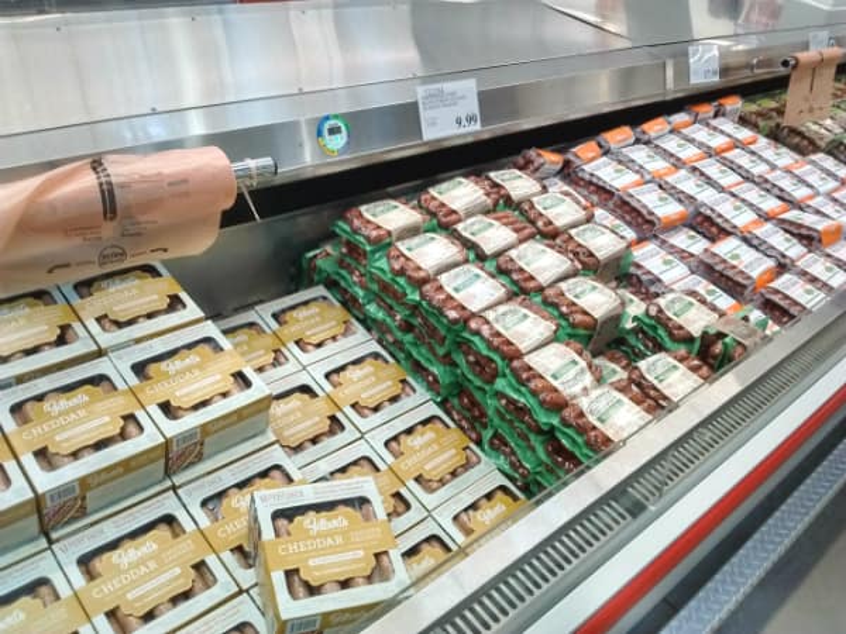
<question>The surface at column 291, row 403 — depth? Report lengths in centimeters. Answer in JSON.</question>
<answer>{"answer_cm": 271.0}</answer>
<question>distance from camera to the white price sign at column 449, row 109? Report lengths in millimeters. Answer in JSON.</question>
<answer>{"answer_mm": 2998}</answer>
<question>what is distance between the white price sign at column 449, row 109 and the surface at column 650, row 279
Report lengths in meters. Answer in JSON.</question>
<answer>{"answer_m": 0.779}</answer>
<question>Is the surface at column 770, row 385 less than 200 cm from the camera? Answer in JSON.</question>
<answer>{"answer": false}</answer>
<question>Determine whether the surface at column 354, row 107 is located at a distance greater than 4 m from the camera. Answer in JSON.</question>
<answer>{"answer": false}</answer>
